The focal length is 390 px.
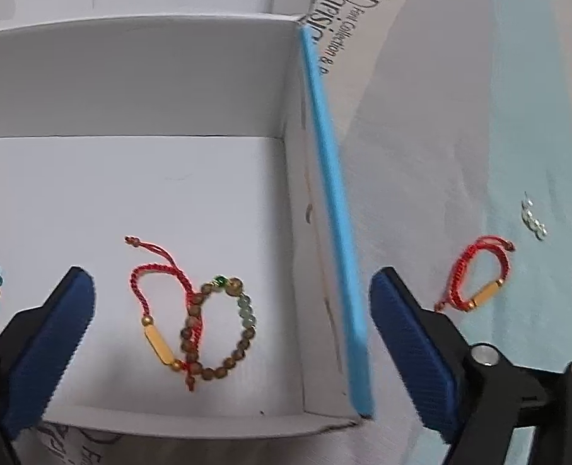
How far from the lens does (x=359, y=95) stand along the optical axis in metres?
0.367

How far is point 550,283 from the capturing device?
296mm

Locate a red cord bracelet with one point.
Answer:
(160,343)

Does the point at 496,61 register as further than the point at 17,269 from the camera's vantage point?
Yes

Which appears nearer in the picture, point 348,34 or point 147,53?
point 147,53

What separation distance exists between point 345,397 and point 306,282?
0.318ft

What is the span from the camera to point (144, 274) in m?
0.260

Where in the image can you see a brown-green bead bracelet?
(245, 320)

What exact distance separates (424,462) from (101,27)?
1.222 ft

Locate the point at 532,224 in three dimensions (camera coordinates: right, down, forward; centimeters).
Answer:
(23.9, 0.3, 32.1)

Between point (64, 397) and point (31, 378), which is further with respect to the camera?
point (64, 397)

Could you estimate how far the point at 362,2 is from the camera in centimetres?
46.5

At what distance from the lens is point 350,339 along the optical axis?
0.147 meters

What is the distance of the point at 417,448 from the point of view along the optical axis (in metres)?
0.234

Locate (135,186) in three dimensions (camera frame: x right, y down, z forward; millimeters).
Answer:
(-118, -35, 289)

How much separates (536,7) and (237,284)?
0.772m

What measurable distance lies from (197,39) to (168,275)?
164 millimetres

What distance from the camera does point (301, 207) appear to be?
25.1 cm

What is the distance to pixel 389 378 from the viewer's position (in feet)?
0.832
